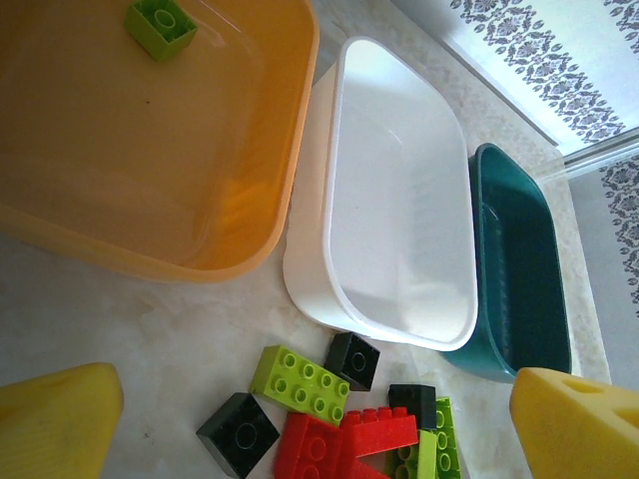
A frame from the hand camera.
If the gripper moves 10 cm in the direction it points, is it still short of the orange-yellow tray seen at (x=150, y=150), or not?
Yes
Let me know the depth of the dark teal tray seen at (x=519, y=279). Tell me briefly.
I'd say 46.7 cm.
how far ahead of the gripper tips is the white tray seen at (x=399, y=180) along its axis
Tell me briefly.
32.0 cm in the pointing direction.
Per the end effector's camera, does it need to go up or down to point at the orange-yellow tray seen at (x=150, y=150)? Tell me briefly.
It's up.
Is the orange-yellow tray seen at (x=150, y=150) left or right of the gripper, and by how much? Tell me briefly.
Close to 10.4 cm left.
